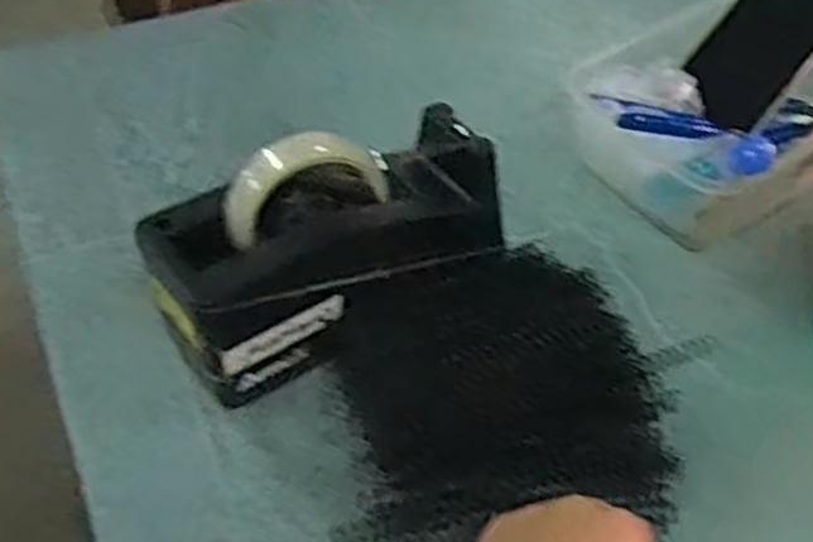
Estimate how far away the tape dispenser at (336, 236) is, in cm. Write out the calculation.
Opposite edges: (167, 328), (487, 138)
True size ~ 21.3 cm
Size in the image = sqrt((487 - 167)**2 + (328 - 138)**2) = 372 px
Focal length ~ 920 px
Depth = focal length * true size / size in the image = 920 * 21.3 / 372 = 52.7 cm
